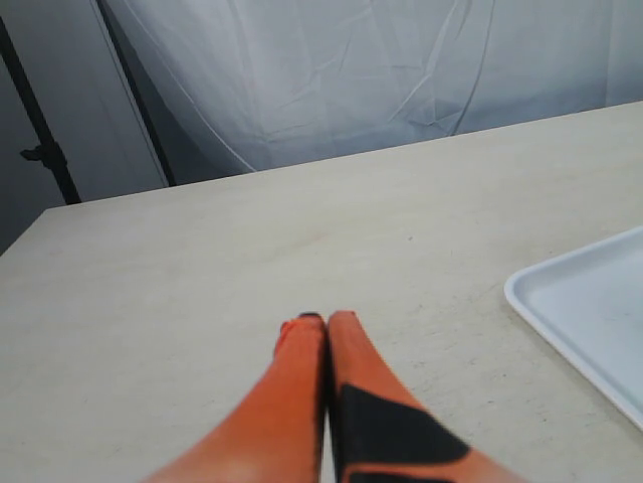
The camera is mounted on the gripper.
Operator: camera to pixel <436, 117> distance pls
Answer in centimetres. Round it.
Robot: 78 cm
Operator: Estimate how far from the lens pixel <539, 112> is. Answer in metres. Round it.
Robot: 0.78 m
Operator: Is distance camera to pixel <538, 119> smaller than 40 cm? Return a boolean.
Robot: False
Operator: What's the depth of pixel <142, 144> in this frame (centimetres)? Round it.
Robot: 88 cm
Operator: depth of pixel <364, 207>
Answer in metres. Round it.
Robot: 0.58 m
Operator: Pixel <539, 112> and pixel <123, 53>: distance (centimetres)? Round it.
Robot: 65 cm
